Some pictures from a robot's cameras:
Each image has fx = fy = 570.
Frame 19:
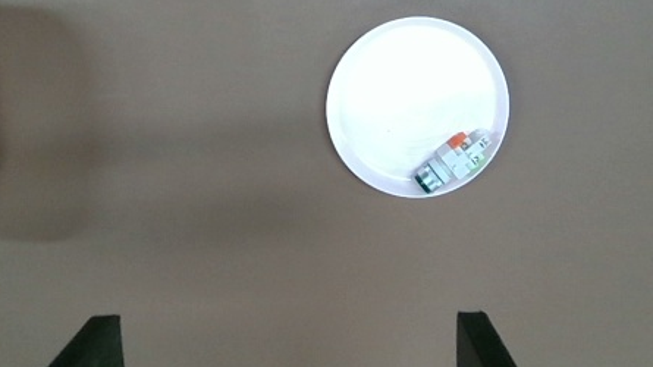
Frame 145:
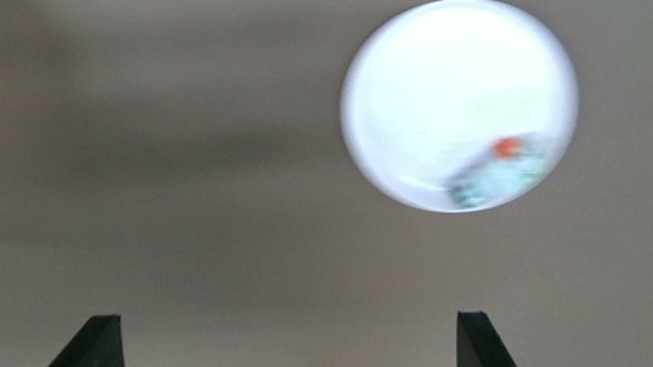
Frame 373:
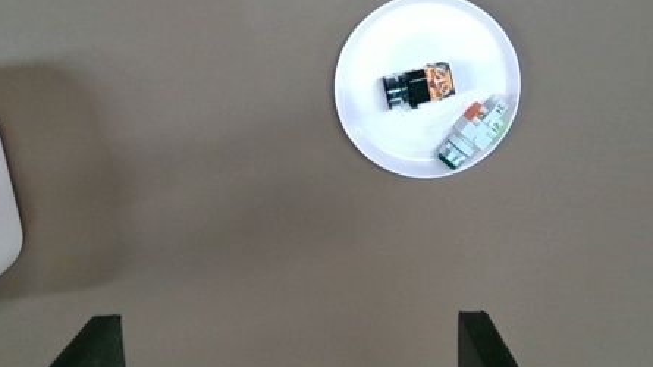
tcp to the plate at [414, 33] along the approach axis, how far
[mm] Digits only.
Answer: 419
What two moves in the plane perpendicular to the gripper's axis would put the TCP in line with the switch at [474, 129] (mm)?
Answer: 157 to the right, then 2 up
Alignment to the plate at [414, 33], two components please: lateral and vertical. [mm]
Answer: 102 to the right, then 96 up
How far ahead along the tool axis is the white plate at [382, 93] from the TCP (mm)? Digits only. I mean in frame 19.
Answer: 431
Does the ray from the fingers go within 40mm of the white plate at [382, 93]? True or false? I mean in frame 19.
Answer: false
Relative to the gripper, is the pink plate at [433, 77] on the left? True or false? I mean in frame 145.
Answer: false
